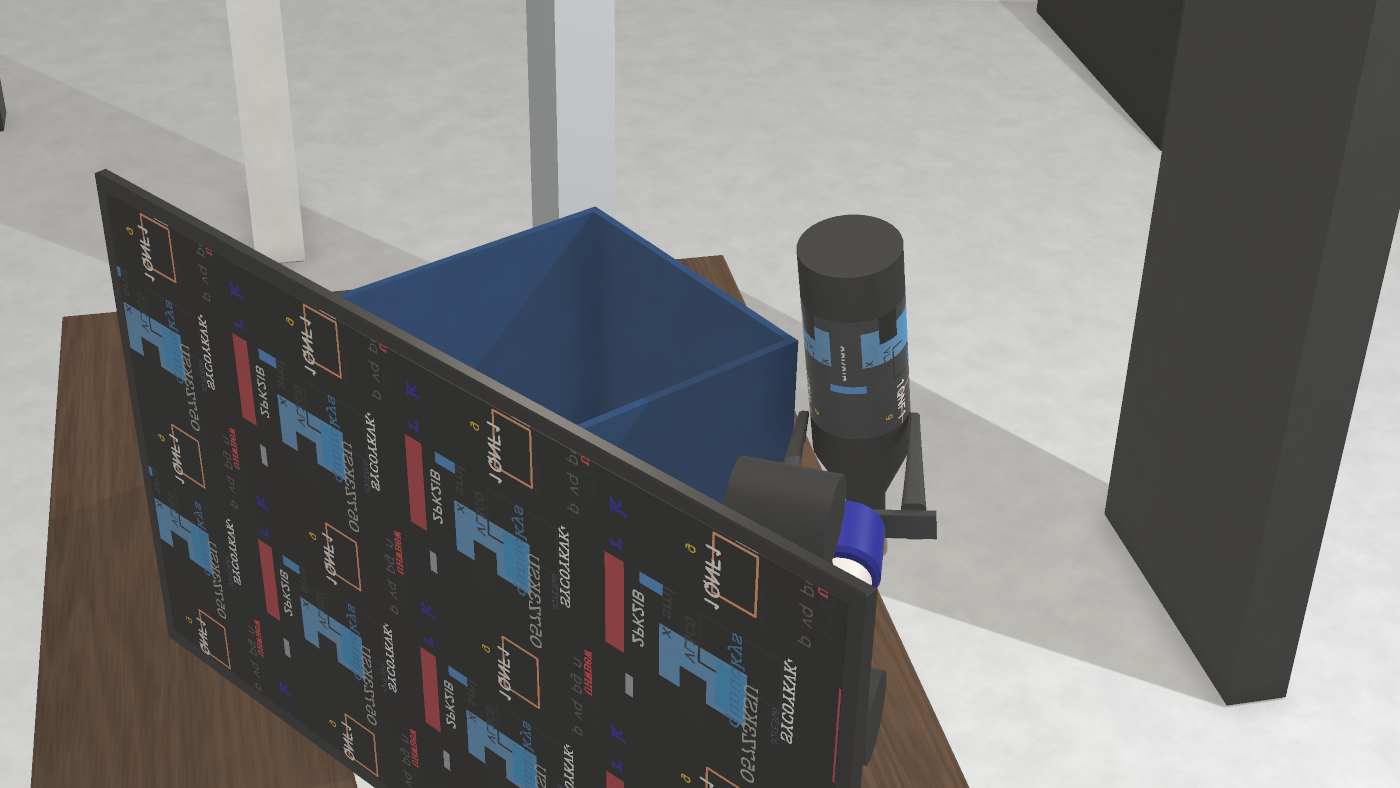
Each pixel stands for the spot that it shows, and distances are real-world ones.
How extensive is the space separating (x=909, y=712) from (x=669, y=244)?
2.409 metres

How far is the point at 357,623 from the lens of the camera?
1.186 meters

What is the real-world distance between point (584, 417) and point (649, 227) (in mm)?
2146

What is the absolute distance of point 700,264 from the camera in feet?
6.796

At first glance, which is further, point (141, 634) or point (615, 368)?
point (615, 368)

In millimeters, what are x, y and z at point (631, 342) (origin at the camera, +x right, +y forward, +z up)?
(-57, 1718, 43)

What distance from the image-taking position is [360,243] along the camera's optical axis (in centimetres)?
384.8

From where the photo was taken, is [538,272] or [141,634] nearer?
[141,634]

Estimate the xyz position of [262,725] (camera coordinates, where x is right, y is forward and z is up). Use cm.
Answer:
(-31.9, 149.9, -24.1)

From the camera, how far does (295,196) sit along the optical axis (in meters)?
3.709

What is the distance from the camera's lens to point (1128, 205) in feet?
13.224

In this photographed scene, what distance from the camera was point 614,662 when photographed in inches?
40.28

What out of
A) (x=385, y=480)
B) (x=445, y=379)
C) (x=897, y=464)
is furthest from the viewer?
(x=897, y=464)

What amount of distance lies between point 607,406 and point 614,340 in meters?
0.074

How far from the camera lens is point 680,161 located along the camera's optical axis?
4151 mm

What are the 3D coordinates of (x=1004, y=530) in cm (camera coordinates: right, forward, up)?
(46.5, 314.5, -20.9)

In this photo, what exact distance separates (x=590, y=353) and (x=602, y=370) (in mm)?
18

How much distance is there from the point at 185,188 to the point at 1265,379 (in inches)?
88.86

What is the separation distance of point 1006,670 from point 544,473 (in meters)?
1.976

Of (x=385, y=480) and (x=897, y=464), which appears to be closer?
(x=385, y=480)

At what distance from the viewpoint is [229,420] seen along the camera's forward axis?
119.1 cm

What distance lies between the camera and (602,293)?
1.729 m

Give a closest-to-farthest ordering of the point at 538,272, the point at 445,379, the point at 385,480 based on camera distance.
the point at 445,379
the point at 385,480
the point at 538,272
